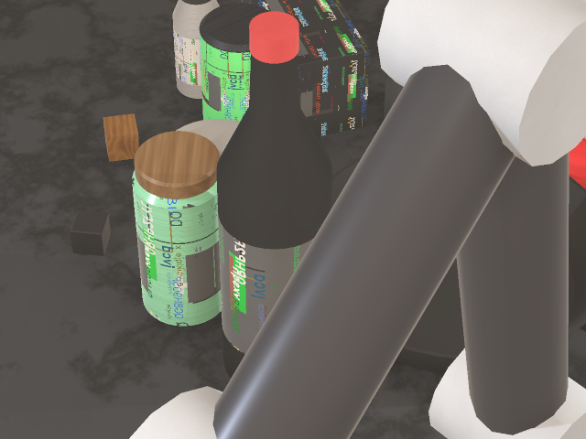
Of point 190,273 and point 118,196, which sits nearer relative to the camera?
point 190,273

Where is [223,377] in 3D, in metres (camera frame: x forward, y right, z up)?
(1.083, -0.051, -0.115)

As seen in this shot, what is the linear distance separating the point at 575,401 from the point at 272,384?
0.286m

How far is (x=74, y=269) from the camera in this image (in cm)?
116.2

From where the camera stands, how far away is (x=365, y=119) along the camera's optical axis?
50.62 inches

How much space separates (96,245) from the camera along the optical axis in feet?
3.823

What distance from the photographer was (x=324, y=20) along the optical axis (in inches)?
49.84

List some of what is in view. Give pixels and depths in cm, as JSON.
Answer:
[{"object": "block", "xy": [121, 136], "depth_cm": 124.0}, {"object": "bottle", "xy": [267, 187], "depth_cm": 93.7}]

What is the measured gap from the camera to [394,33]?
0.623 m

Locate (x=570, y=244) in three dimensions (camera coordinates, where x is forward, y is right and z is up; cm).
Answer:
(116.9, 21.9, -2.0)

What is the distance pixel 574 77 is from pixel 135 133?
68.6 centimetres

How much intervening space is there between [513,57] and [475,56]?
17 millimetres

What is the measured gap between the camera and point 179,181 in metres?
1.020

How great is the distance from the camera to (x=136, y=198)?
1.045 meters

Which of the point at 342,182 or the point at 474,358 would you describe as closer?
the point at 474,358

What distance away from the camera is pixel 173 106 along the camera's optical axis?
1311mm

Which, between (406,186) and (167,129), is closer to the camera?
(406,186)

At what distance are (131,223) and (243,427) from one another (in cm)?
61.6
